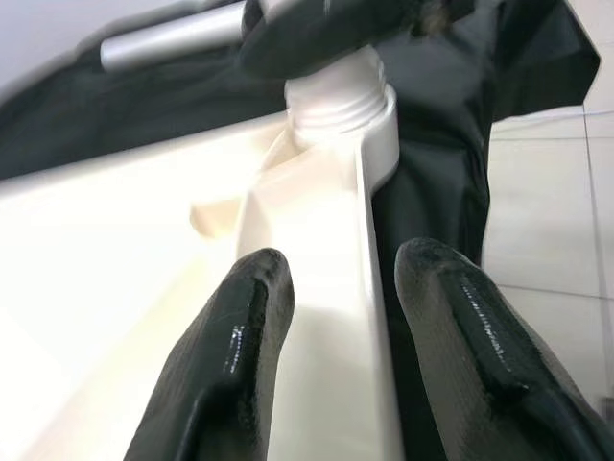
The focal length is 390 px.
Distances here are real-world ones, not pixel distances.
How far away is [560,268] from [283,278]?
0.95 m

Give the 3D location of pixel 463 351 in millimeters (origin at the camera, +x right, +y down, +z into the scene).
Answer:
(25, 20, 63)

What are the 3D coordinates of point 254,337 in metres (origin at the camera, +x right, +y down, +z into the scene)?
(-0.009, 0.017, 0.063)

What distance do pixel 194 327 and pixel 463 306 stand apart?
0.05 metres

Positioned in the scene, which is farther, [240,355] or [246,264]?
[246,264]

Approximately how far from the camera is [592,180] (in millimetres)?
916

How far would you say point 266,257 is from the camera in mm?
88

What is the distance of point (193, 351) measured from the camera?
0.06 meters

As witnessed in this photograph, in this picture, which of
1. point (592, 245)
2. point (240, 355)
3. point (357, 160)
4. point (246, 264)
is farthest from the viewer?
point (592, 245)

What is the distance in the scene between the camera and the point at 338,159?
19.0 centimetres

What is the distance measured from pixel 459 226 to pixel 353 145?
6.2 cm

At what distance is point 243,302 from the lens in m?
0.07

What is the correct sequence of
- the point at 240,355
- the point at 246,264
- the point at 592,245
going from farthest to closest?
the point at 592,245, the point at 246,264, the point at 240,355

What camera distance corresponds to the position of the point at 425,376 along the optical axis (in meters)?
0.09

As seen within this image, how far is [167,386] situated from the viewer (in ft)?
0.20

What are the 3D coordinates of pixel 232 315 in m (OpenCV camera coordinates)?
(-0.013, 0.014, 0.065)

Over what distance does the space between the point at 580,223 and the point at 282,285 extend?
3.309 ft

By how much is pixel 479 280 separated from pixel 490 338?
0.046 ft

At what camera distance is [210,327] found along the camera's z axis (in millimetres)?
64

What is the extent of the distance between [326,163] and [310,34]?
2.26 inches

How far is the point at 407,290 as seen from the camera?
9.3 centimetres

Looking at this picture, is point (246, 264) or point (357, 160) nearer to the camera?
point (246, 264)
